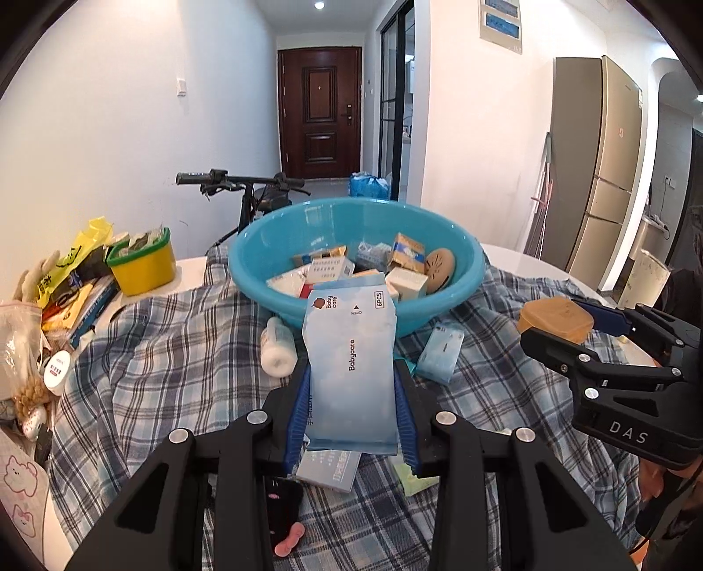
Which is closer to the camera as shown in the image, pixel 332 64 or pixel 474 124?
pixel 474 124

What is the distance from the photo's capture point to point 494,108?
1.152 metres

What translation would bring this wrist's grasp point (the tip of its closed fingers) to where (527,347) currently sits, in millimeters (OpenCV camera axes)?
(107, -4, 7)

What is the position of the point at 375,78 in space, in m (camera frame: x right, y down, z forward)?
(0.292, -2.558, 2.401)

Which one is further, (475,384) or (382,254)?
(382,254)

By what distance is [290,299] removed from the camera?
0.791 ft

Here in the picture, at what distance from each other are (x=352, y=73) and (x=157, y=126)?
3.354 meters

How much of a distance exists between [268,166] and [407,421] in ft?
10.816

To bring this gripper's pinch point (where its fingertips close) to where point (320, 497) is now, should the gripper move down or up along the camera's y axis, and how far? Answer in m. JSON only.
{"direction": "down", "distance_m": 0.135}

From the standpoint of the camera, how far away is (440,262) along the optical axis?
1.231ft

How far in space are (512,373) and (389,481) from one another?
0.196m

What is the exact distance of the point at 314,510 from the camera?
16.8 cm

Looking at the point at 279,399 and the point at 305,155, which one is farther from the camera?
the point at 305,155

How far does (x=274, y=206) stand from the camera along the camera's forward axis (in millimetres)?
1128

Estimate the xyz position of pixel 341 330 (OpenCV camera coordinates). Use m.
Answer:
(-0.004, 0.015, 0.123)

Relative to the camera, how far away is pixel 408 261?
0.383 meters

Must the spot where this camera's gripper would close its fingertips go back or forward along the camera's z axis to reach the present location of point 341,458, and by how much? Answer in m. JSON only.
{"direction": "forward", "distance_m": 0.065}

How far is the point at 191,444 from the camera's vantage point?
0.195ft

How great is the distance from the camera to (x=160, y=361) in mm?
283

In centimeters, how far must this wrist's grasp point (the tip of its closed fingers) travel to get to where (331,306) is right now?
3.2

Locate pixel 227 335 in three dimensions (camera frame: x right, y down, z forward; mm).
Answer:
(-149, 47, 300)

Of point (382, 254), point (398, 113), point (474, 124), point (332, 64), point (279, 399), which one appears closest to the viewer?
point (279, 399)

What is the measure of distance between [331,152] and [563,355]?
4131 mm

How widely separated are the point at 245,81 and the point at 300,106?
1.738m

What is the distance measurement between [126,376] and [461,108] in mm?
1757

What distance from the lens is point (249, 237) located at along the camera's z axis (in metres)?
0.363

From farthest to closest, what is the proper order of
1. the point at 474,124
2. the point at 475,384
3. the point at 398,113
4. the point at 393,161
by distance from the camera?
the point at 393,161 → the point at 398,113 → the point at 474,124 → the point at 475,384
